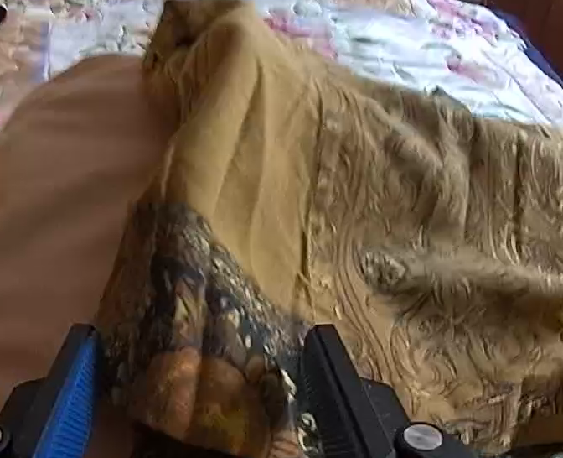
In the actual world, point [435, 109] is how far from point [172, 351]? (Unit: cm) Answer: Approximately 17.2 centimeters.
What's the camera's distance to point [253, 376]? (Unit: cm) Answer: Approximately 11.7 centimeters.
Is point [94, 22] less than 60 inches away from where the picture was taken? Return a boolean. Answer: True
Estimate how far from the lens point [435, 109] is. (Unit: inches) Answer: Approximately 9.0 inches.
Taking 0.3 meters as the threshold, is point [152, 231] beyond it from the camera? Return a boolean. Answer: False
